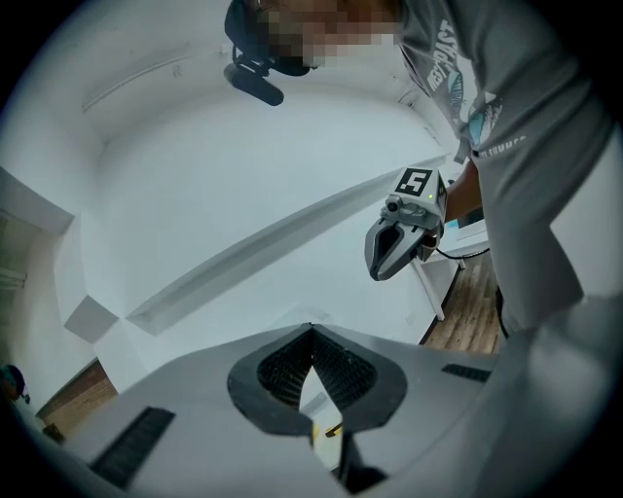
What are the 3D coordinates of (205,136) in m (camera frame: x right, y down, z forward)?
(-0.592, -0.636, 0.585)

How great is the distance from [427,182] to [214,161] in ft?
2.76

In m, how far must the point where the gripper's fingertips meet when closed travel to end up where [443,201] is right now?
0.24

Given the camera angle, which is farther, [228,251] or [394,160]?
[394,160]

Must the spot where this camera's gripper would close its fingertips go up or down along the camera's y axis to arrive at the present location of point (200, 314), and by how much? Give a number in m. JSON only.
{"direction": "down", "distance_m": 0.256}

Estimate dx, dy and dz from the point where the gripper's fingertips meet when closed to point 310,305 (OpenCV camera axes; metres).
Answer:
(-0.021, 0.236, 0.631)

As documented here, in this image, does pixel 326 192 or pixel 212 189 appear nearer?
pixel 212 189

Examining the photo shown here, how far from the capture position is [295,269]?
742 mm

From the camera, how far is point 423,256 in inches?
9.09

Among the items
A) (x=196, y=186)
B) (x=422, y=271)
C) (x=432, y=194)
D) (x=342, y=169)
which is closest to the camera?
(x=432, y=194)

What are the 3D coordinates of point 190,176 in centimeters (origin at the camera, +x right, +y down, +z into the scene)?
(-58.0, -35.4, 53.5)

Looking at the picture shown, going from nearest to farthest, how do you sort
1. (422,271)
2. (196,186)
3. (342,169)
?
(196,186), (342,169), (422,271)

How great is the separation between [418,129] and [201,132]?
8.725 ft

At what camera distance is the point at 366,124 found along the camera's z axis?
1.05m

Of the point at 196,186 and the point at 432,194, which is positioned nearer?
the point at 432,194

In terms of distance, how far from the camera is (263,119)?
71.3 cm

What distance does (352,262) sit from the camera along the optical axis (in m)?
0.85

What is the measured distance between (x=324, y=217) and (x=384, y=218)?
0.61 metres

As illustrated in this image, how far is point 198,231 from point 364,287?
0.92m

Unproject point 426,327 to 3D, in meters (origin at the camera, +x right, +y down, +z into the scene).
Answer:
(1.021, 0.686, 1.031)

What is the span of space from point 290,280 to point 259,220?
33.0 cm

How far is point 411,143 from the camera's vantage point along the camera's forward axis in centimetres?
128.2

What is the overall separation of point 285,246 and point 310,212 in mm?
227

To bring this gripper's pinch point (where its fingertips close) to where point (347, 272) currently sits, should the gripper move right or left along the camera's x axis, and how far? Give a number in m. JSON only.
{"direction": "right", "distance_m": 0.192}

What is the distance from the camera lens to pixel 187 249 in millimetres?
495

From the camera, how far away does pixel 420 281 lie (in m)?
1.05

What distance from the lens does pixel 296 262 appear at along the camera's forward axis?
0.75 metres
